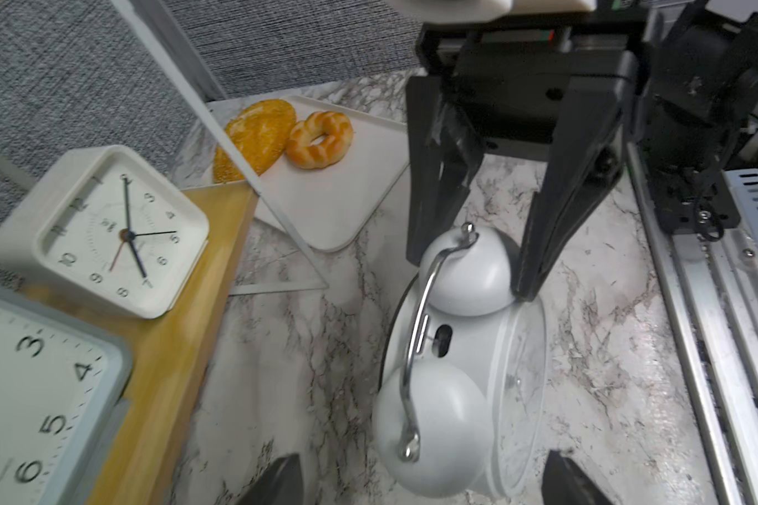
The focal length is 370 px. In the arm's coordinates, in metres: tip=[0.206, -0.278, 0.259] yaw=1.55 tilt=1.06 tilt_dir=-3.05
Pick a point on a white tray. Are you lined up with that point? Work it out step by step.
White tray: pixel (331, 198)
Spot straight below the gripper: (441, 488)
Offset right in the picture ≈ -0.163 m
Offset up in the picture ≈ 0.337 m
Picture right, in the arm's axes = (cos(yaw), sin(yaw)) = (cos(1.55), sin(1.55)) = (0.021, 1.000)
Picture up, in the arm's axes = (-sin(yaw), cos(yaw)) = (-1.000, 0.021)
Move = offset right · picture right + offset up · picture up = -0.163 · (0.021, 1.000) + 0.337 · (-1.000, 0.021) = (-0.340, -0.156) m
Target = tip + move = (0.206, -0.278) + (-0.340, -0.156) = (-0.134, -0.434) m
Distance to move = √((-0.340)² + (-0.156)²) = 0.374 m
Lined up (within 0.02 m)? 0.374 ≥ 0.02, so no
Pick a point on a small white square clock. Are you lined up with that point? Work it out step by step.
Small white square clock: pixel (105, 233)
Spot straight below the gripper: (441, 488)
Offset right in the picture ≈ -0.200 m
Offset up in the picture ≈ 0.130 m
Picture right, in the arm's axes = (cos(yaw), sin(yaw)) = (cos(1.55), sin(1.55)) = (0.021, 1.000)
Picture up, in the arm's axes = (-sin(yaw), cos(yaw)) = (-1.000, 0.021)
Move = offset right · picture right + offset up · picture up = -0.200 · (0.021, 1.000) + 0.130 · (-1.000, 0.021) = (-0.134, -0.197) m
Target = tip + move = (0.206, -0.278) + (-0.134, -0.197) = (0.072, -0.475) m
Distance to move = √((-0.134)² + (-0.197)²) = 0.238 m
Lined up (within 0.02 m)? 0.238 ≥ 0.02, so no
